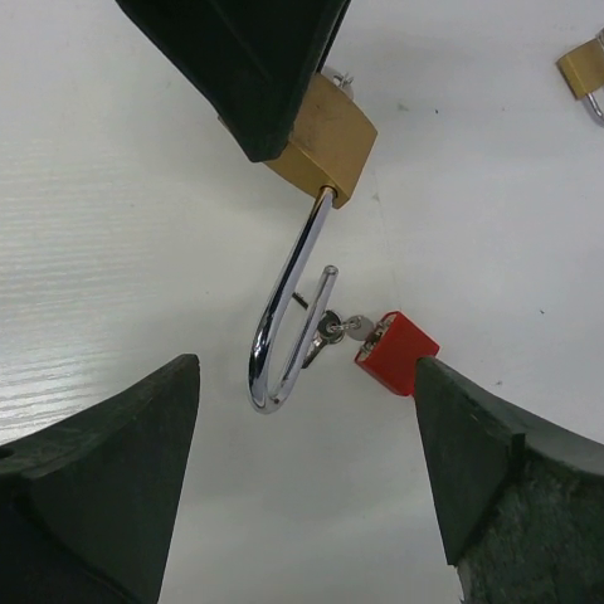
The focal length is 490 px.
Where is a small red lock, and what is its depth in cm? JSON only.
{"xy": [391, 351], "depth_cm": 24.8}
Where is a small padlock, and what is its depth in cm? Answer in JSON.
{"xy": [587, 68], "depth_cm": 33.0}
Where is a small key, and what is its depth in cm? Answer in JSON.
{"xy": [330, 334], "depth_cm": 25.6}
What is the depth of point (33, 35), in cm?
23.4
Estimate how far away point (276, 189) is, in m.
0.261
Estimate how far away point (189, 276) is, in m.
0.241
